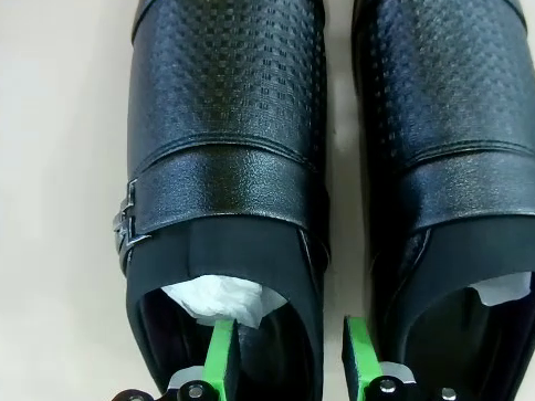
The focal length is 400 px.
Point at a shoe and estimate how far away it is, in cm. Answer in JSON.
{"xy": [223, 217], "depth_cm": 11.0}
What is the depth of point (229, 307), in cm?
14.5
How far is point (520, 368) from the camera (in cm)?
14.7
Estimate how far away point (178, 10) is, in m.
0.131
